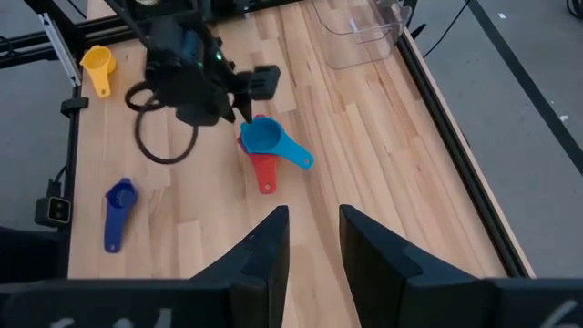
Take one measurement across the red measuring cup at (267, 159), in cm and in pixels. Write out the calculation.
True size ~ 4.4 cm
Opposite edges: (253, 166), (276, 155)
Size in the image = sqrt((276 - 253)**2 + (166 - 155)**2) = 25 px
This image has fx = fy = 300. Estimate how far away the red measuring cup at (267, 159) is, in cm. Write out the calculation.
Distance = focal length * true size / size in the image = 300 * 4.4 / 25 = 52.8 cm
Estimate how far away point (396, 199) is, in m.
0.532
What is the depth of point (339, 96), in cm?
62.2
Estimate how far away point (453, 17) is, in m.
1.790
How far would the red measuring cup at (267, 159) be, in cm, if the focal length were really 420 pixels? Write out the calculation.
Distance = focal length * true size / size in the image = 420 * 4.4 / 25 = 73.9 cm
